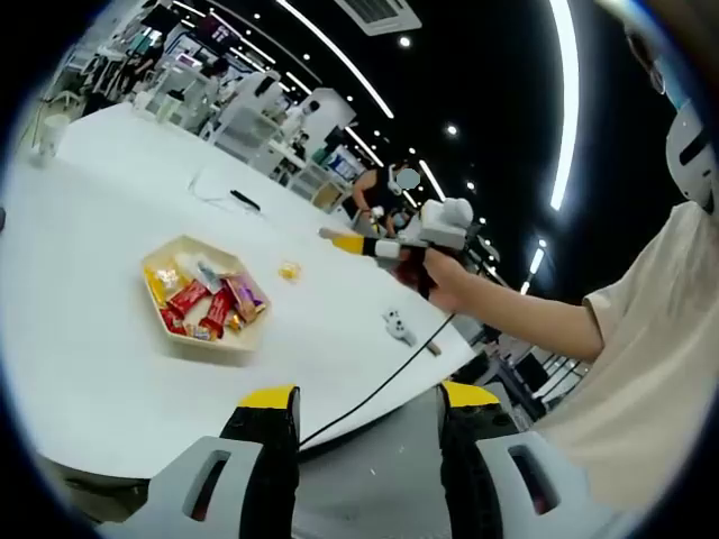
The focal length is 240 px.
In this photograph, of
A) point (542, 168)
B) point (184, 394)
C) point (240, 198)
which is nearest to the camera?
point (184, 394)

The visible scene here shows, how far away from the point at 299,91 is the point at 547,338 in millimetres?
6513

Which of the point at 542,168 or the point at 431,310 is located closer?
the point at 431,310

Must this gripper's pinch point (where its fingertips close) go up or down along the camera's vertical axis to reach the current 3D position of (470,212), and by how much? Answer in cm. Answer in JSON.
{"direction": "up", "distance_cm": 13.8}

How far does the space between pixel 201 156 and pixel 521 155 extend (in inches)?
140.77

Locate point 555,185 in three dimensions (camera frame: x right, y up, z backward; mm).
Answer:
(1991, 925, -1739)

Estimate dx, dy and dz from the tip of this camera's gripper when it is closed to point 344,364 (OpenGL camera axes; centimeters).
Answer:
(-3.5, -12.4, -31.9)

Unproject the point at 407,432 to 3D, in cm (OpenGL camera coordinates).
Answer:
(8.8, -31.7, -39.7)

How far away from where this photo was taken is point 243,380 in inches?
9.90

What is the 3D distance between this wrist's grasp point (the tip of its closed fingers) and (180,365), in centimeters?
22.0

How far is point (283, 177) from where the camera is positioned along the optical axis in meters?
2.877

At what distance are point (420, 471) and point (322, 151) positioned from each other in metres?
4.305

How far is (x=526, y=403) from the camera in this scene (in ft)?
6.997

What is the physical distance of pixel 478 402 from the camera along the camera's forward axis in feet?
0.260

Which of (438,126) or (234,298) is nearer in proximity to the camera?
(234,298)

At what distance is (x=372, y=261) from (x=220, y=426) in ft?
4.124

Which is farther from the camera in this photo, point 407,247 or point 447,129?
point 447,129

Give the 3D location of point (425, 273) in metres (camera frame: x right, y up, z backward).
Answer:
(0.091, 0.002, -0.344)

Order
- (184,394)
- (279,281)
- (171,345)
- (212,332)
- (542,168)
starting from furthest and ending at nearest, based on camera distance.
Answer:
(542,168) > (279,281) > (212,332) > (171,345) > (184,394)

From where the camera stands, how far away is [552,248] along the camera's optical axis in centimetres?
331.4

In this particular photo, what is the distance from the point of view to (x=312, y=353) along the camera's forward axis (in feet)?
1.313

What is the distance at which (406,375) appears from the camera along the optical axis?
1.940ft

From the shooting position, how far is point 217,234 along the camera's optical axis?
0.434 metres

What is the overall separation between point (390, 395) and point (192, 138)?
3.855 feet

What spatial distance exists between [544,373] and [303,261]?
3819 mm

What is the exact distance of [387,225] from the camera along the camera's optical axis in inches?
71.35

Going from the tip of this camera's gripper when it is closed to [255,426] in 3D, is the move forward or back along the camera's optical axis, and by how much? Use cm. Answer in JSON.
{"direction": "back", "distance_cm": 5.7}
